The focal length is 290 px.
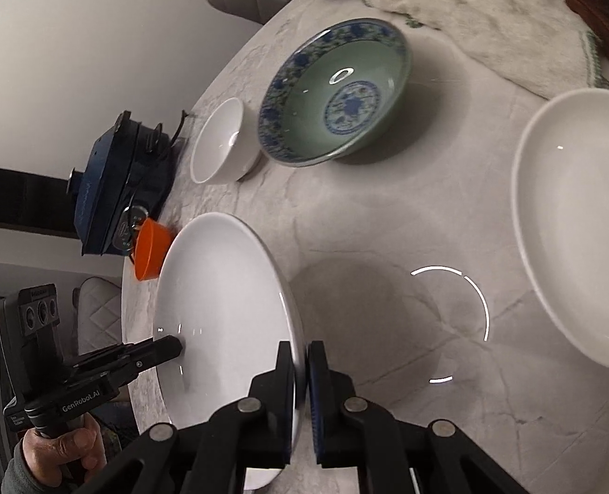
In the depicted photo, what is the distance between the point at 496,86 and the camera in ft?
0.486

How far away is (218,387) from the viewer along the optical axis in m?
0.182

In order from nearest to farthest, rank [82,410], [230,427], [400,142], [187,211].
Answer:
[230,427] < [82,410] < [400,142] < [187,211]

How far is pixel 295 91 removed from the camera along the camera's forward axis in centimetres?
24.5

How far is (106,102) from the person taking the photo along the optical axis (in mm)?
770

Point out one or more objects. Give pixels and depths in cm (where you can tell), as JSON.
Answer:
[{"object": "large white plate", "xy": [227, 317], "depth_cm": 18.7}, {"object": "smaller white plate", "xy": [591, 233]}]

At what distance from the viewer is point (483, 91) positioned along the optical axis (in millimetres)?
155

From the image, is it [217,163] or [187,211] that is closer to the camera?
[217,163]

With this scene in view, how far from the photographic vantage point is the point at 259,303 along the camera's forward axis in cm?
16.6

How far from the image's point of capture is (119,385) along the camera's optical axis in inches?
6.13

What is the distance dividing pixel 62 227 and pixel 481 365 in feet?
8.371

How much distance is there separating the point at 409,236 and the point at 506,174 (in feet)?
0.258

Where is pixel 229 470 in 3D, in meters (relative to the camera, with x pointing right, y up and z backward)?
(-0.017, -0.049, -0.048)

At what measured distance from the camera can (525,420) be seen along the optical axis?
0.340 feet

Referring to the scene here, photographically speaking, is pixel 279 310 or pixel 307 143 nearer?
pixel 279 310

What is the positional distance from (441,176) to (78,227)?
694 mm

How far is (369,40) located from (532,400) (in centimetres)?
28.5

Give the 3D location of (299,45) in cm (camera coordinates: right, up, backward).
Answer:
(-0.5, 28.3, -32.8)
